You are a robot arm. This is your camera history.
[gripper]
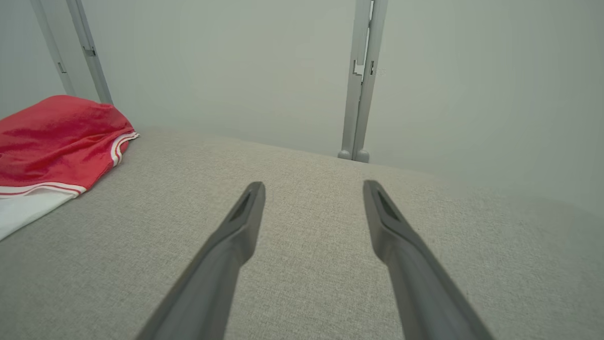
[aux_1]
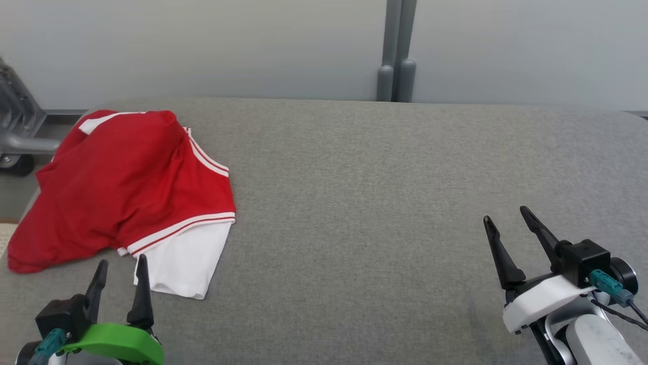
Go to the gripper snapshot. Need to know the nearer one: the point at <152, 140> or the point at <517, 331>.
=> the point at <517, 331>
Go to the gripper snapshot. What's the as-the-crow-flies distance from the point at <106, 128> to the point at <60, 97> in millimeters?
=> roughly 91 mm
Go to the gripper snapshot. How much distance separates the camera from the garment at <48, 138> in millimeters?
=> I'd say 378 mm.
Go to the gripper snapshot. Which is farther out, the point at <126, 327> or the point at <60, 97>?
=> Probably the point at <60, 97>.
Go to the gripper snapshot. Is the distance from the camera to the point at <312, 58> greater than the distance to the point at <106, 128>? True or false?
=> true
